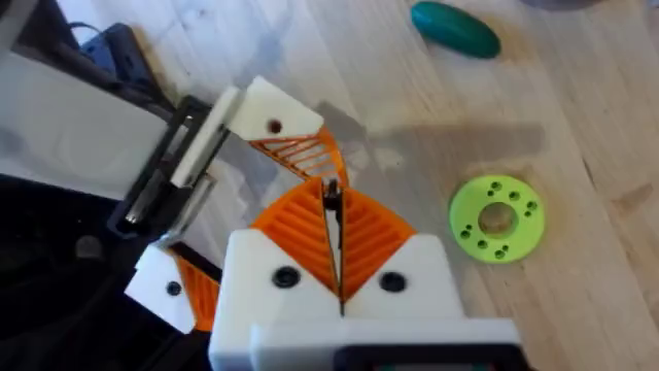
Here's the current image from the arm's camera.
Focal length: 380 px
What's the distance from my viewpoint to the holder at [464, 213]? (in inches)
14.9in.
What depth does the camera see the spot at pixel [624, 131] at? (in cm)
The depth is 36.0cm.
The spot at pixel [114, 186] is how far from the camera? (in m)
0.223m from the camera.
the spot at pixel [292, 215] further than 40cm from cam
No.
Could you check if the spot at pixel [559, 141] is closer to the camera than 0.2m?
No.
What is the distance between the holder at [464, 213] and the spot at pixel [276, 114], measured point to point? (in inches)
9.2in or so.
